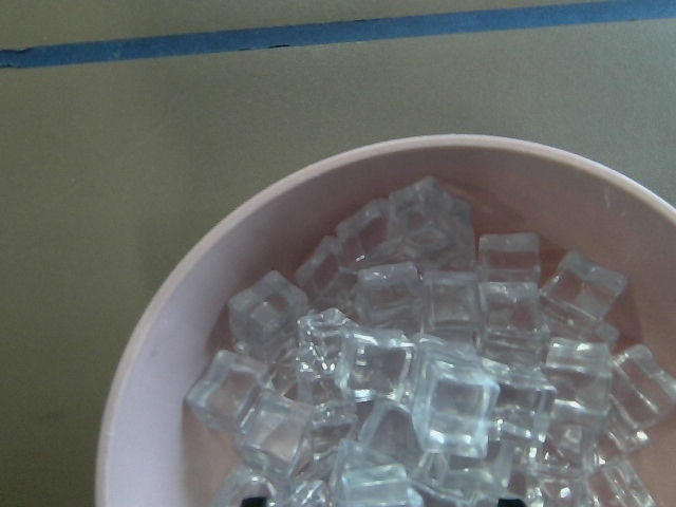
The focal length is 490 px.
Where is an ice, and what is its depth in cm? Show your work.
Location: (224, 396)
Endpoints: (207, 425), (245, 356)
Apparent size = √((245 - 207)² + (425 - 356)²) = 79 px
Physical size ≈ 2.8 cm
Depth = focal length · physical size / apparent size = 490 · 2.8 / 79 = 17.4 cm
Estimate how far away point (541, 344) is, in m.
0.177
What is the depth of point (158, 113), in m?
0.234
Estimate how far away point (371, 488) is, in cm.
15.2
